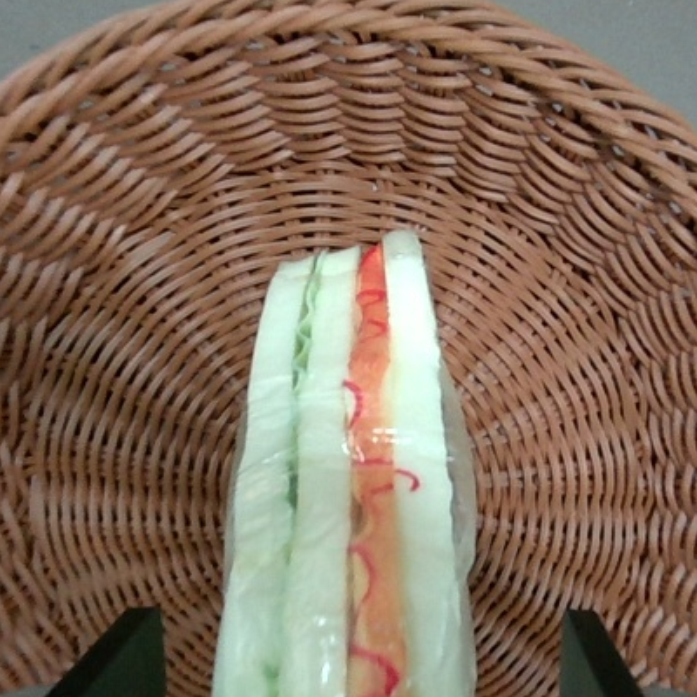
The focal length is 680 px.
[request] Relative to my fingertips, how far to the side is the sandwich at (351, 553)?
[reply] 0.1 centimeters to the left
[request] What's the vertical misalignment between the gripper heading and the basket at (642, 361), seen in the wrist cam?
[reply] 5.5 centimeters up
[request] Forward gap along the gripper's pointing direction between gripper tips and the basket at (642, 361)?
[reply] 7.6 centimeters
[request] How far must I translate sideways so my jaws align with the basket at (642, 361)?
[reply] 8.9 centimeters to the right
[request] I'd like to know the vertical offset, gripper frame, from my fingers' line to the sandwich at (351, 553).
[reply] 2.8 centimeters up
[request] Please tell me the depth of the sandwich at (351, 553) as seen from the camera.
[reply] 13.3 centimeters
